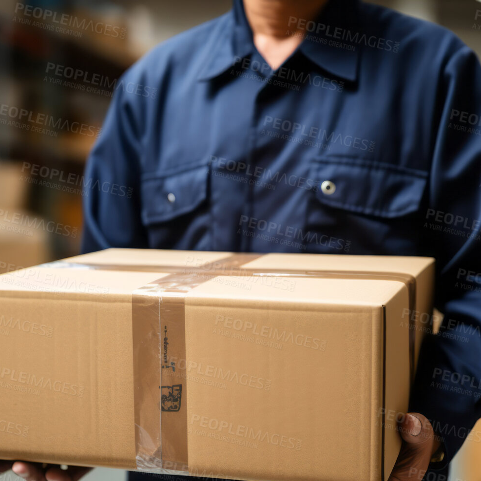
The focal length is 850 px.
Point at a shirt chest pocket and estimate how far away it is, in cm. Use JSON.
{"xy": [367, 204], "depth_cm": 98.0}
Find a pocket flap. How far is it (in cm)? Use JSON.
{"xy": [369, 187], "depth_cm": 98.0}
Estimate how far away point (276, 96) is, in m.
1.030
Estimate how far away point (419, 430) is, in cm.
79.9
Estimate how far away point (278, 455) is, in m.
0.767
